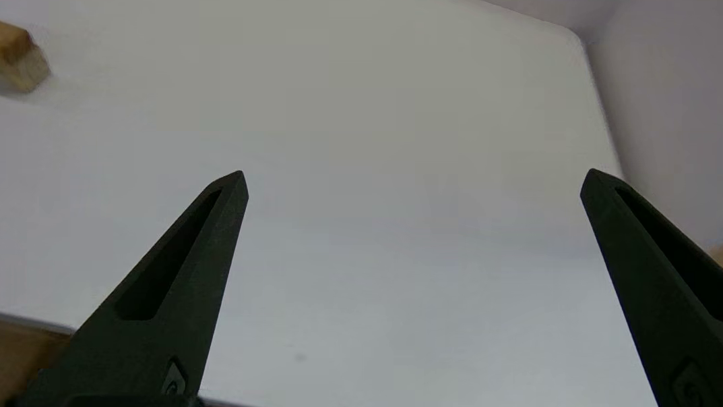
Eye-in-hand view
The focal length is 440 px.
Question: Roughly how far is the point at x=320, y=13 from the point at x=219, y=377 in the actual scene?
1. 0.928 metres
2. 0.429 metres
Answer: 2

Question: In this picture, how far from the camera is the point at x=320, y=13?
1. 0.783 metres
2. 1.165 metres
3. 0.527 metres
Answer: 3

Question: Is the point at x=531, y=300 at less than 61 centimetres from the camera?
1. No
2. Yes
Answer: 2

